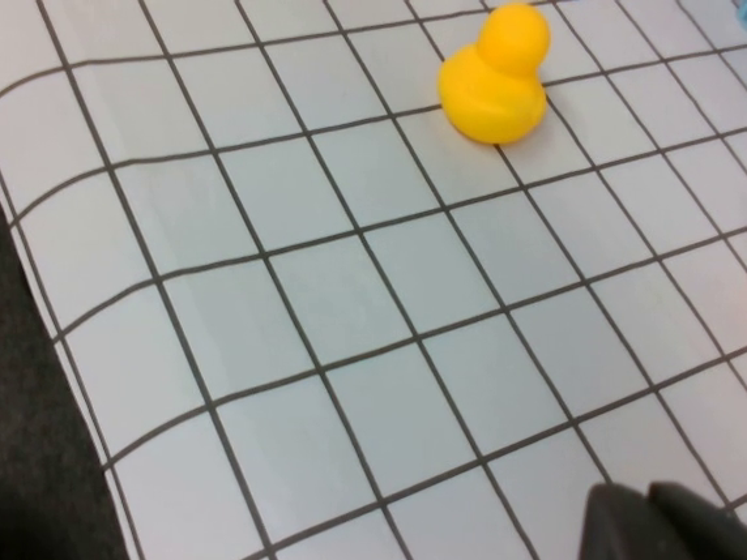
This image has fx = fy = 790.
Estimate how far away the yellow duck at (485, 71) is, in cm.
32.1
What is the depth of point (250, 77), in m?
0.312
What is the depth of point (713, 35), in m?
0.409
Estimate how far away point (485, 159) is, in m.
0.324
